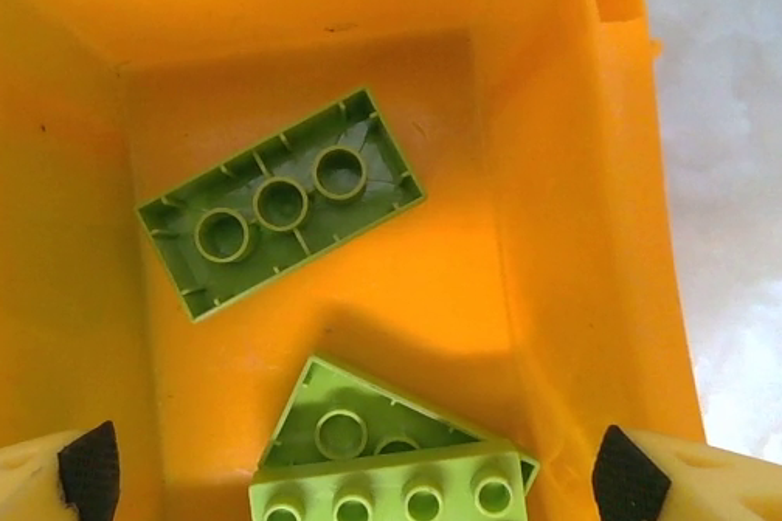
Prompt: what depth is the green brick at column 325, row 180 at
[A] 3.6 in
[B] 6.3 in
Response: B

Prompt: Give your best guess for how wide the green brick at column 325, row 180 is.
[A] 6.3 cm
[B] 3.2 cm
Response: B

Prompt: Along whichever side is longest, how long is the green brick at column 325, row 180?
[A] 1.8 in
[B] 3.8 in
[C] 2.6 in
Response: C

